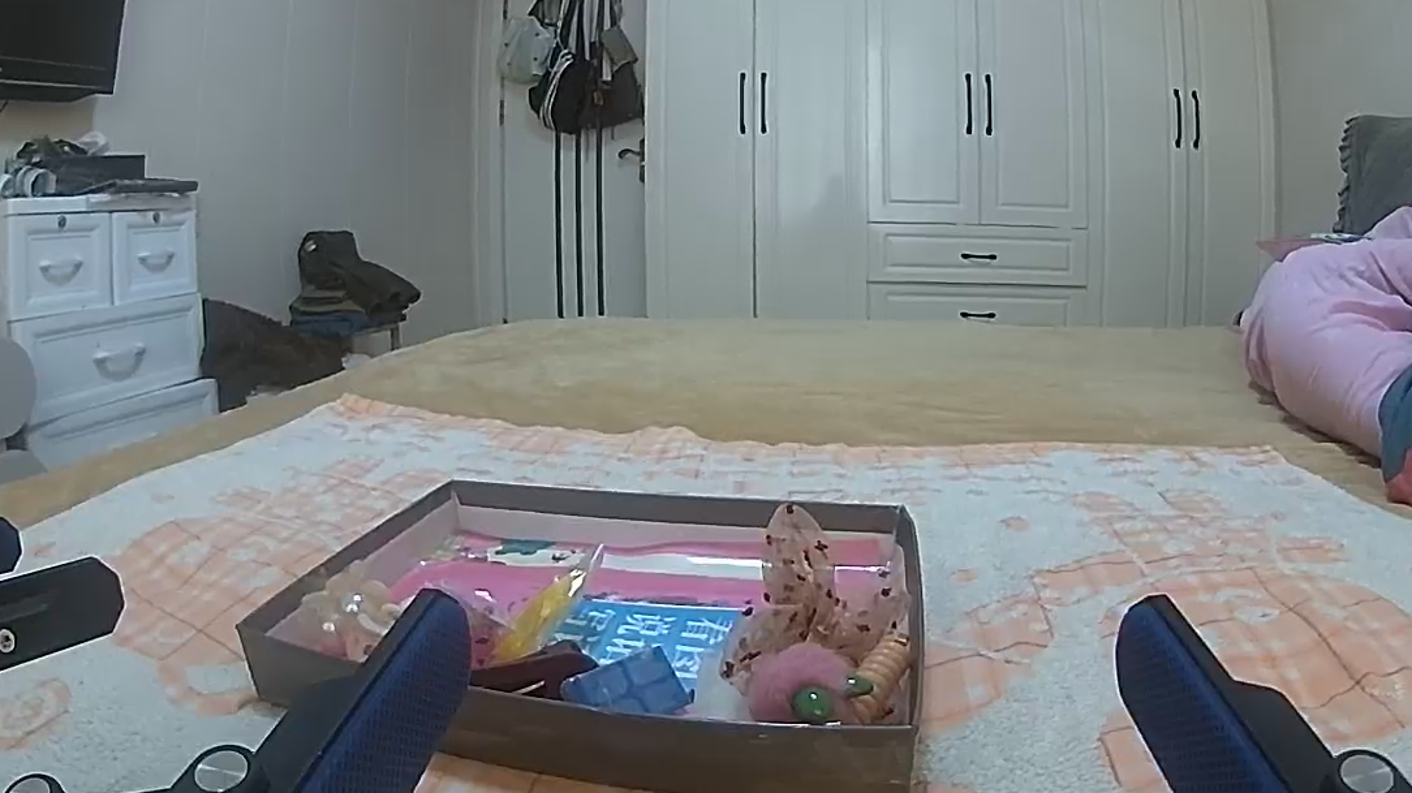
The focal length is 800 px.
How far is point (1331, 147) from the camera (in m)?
2.155
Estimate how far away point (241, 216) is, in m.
1.937
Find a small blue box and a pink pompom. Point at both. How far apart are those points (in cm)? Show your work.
Small blue box: pixel (638, 679), depth ≈ 30.1 cm
Pink pompom: pixel (797, 667), depth ≈ 27.6 cm
Difference across the image ≈ 6.5 cm
Depth difference = 30.1 - 27.6 = 2.5 cm
Total distance = √(difference across the image² + depth difference²) = √(6.5² + 2.5²) = 7.0 cm
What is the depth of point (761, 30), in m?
2.671
